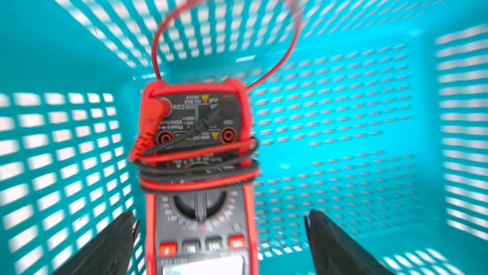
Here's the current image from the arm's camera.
Distance from the fingertips to the basket at pixel (332, 129): 0.14 m.
The forward distance from the fingertips along the gripper's axis to the red-and-black multimeter at pixel (198, 157) is 0.03 m.
In the end effector frame, the vertical misalignment between the approach axis and the red-and-black multimeter at pixel (198, 157) is 0.02 m up.
